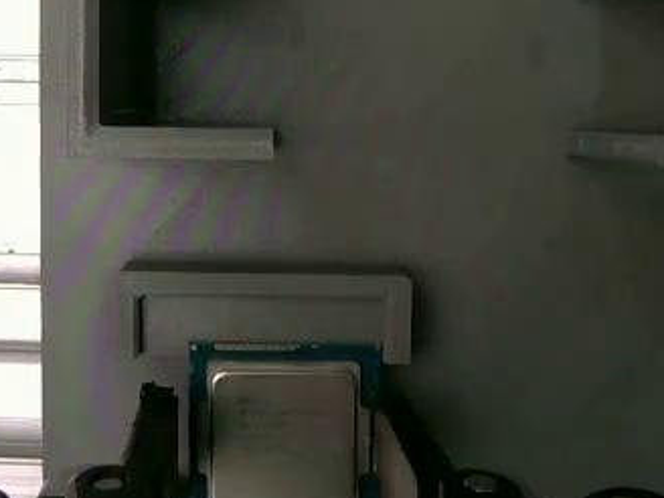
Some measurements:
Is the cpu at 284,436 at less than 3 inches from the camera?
Nope

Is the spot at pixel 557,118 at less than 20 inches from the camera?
Yep

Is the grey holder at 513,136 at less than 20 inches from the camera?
Yep

